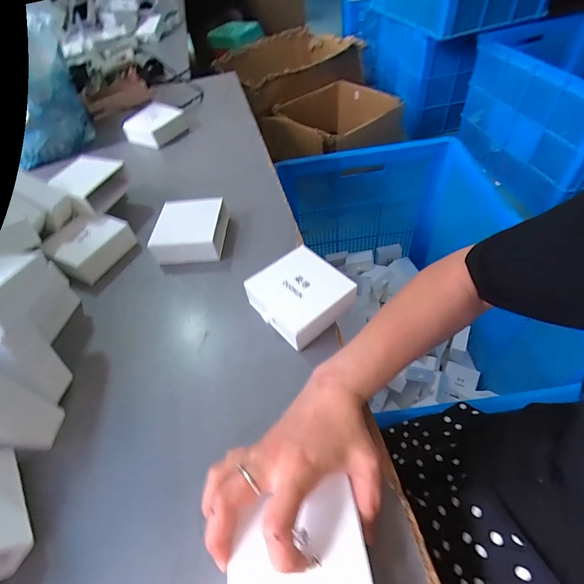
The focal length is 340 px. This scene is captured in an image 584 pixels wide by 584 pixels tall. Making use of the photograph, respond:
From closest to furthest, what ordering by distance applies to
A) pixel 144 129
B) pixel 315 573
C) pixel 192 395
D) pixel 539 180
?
pixel 315 573 → pixel 192 395 → pixel 144 129 → pixel 539 180

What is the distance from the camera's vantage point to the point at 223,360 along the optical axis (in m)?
0.373

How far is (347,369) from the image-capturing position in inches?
11.41

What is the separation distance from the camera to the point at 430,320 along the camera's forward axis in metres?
0.308

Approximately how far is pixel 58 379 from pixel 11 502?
109 millimetres

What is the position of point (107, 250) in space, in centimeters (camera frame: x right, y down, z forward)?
(-25.5, -5.8, 46.9)

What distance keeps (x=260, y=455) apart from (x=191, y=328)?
0.636ft

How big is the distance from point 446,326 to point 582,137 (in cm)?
141.9

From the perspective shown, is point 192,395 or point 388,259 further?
point 388,259

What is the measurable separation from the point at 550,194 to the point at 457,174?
518 mm

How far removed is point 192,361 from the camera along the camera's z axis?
38.0 centimetres

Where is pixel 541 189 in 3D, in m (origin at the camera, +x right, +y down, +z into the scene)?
(1.023, -0.418, 1.387)

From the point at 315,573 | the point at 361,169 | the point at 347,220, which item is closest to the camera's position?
the point at 315,573

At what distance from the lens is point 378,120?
1.493 meters

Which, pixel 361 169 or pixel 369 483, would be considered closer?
pixel 369 483

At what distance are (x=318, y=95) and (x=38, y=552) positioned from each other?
6.203 ft

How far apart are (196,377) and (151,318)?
0.104 m

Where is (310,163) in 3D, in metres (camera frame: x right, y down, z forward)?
(0.058, -0.399, 1.052)

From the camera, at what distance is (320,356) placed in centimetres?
36.2

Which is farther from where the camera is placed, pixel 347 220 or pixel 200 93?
pixel 347 220

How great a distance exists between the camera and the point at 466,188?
4.046 feet

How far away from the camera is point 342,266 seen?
1.313m

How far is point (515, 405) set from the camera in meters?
0.517
